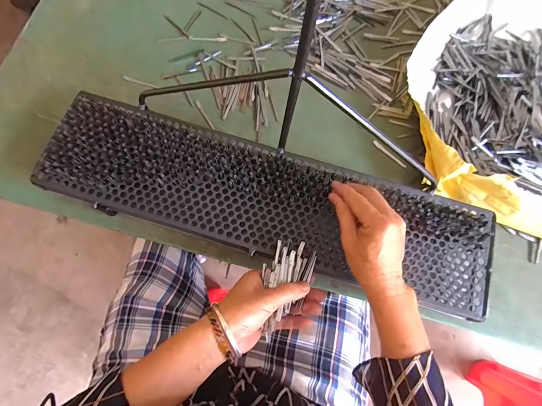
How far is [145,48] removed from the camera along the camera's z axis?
525 mm

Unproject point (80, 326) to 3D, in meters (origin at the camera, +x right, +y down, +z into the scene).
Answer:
(-0.648, 0.422, 1.007)

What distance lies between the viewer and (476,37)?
21.78 inches

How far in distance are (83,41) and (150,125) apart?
254mm

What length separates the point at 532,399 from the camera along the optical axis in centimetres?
78.9

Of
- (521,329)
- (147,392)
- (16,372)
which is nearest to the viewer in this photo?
(147,392)

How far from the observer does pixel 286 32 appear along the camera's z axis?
547 millimetres

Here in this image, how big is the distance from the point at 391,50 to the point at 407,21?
0.079 meters

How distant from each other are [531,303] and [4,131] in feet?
2.854

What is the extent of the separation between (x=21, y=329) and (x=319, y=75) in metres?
1.219

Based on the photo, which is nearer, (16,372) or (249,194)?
(249,194)

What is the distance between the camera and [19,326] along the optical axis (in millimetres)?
989

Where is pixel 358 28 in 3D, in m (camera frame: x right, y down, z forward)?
(0.165, -0.326, 0.553)

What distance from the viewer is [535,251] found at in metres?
0.461

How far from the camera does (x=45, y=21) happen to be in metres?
0.510

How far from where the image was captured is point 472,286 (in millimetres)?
379

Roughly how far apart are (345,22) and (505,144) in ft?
1.155

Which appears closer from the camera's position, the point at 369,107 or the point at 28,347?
the point at 369,107

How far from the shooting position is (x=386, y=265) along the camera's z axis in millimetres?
306

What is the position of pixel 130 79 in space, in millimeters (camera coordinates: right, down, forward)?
(-244, -214, 512)

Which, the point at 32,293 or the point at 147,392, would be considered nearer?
the point at 147,392

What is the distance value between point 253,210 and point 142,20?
0.434 meters

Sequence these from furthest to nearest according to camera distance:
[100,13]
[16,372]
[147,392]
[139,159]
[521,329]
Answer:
[16,372] > [100,13] > [521,329] > [139,159] > [147,392]
